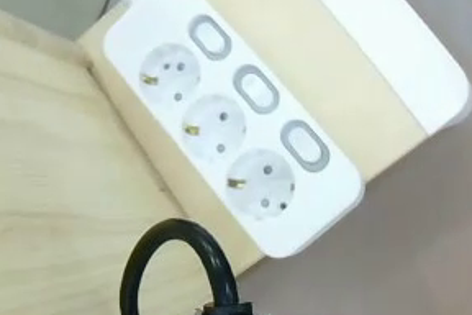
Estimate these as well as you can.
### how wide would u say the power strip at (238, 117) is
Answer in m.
About 0.069 meters

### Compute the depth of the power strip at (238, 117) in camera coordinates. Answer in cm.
About 32.8 centimeters

